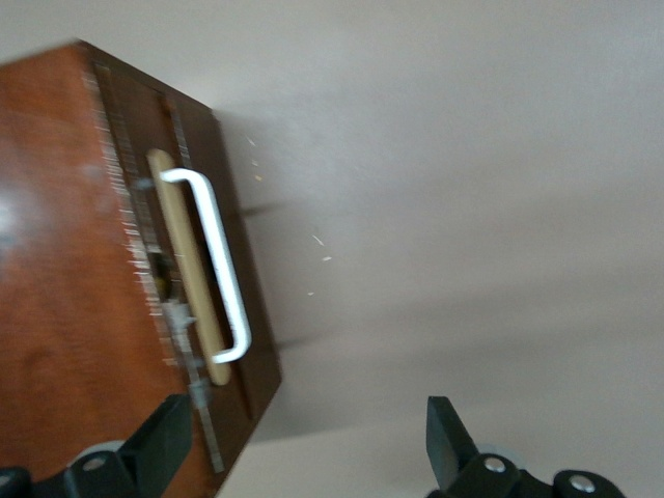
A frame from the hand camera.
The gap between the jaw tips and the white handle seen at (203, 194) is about 21.6 cm.
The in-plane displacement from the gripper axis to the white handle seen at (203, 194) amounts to 9.6 cm to the left and 9.5 cm up.
